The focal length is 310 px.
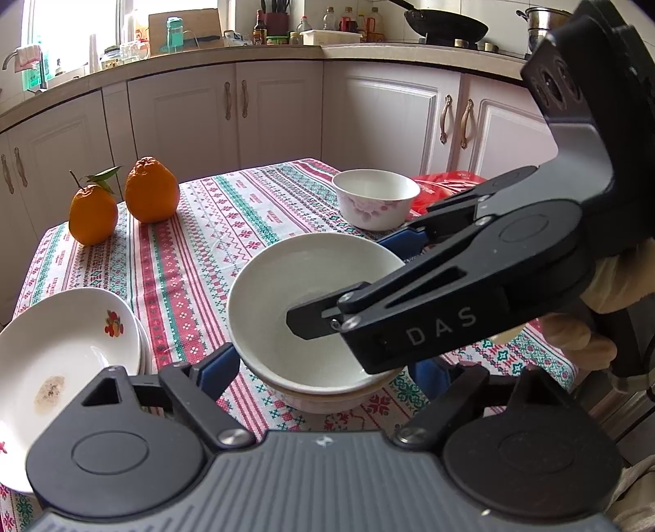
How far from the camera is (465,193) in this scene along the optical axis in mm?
179

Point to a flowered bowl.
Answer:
(375,196)

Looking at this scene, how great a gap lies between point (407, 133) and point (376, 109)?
16.2cm

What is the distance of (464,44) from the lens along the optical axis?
624mm

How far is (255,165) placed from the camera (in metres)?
1.119

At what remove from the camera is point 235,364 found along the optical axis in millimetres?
131

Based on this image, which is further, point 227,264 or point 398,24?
point 398,24

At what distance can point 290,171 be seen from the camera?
21.34 inches

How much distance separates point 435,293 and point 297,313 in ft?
0.245

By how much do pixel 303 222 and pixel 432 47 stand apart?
654 millimetres

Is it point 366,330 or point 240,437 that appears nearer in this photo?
point 240,437

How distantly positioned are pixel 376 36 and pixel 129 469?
1.721 metres

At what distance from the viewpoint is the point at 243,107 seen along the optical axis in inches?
37.58

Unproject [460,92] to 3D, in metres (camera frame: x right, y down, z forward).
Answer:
(0.359, -0.482, 0.642)

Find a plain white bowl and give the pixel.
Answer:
[294, 294]

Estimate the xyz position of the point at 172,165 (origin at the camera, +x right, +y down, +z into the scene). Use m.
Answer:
(-0.529, -0.382, 0.919)

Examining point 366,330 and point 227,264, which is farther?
point 227,264

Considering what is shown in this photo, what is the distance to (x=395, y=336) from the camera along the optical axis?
0.090 meters

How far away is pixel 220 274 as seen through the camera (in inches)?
11.67
